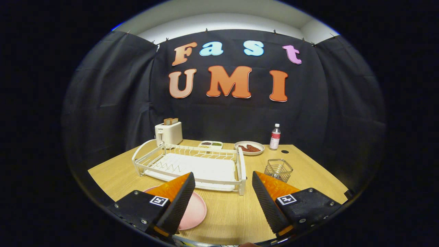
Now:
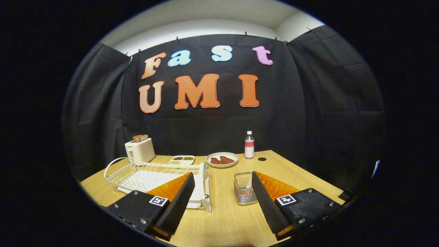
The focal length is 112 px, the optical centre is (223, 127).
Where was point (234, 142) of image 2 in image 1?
[261, 132]
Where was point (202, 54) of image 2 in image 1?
[234, 47]
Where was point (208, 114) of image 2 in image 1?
[239, 104]
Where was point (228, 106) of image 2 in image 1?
[259, 99]
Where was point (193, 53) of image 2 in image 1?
[225, 45]
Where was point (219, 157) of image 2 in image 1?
[246, 146]
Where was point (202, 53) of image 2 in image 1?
[234, 46]
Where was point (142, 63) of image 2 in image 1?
[171, 51]
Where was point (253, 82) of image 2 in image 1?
[283, 78]
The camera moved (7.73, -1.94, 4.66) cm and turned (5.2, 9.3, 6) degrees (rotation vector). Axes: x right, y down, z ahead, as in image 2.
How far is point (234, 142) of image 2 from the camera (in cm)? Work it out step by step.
In image 1: (261, 132)
Lens distortion: small
With the camera's turn undone = (261, 132) rotated by (-5.2, -9.3, -6) degrees = (243, 139)
Shift in x = 243 - 234 = 9 px, too small to triangulate
Estimated depth ≈ 82.3 cm
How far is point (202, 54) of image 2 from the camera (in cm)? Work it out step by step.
In image 1: (234, 47)
Lens distortion: too large to triangulate
Estimated depth ≈ 75.9 cm
